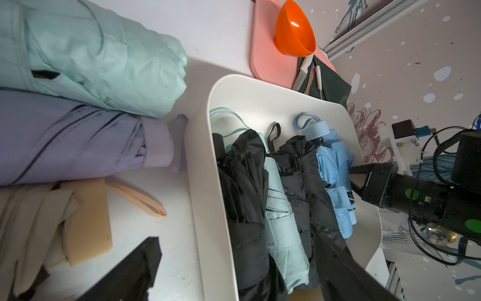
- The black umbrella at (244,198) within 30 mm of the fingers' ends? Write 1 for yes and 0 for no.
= 0
